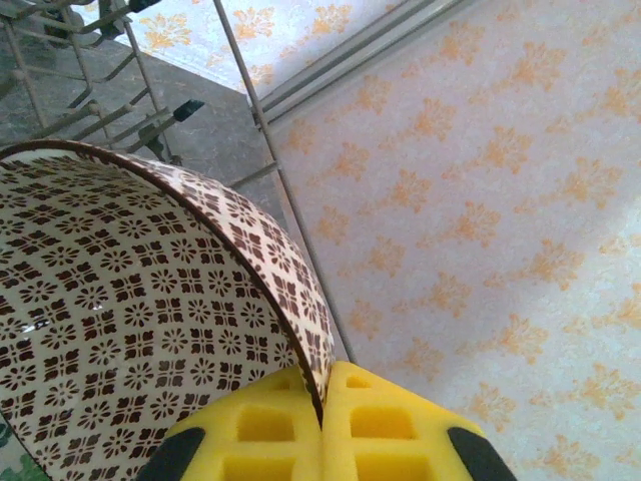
Please identify which of pixel (x=545, y=225) and pixel (x=29, y=199) is nearest the camera.
Answer: Pixel (x=29, y=199).
Estimate how far from the lens the brown-patterned bowl at (x=130, y=302) is. Use millimetres. If something is missing from the image, reply unknown.
Answer: Around 138 mm.
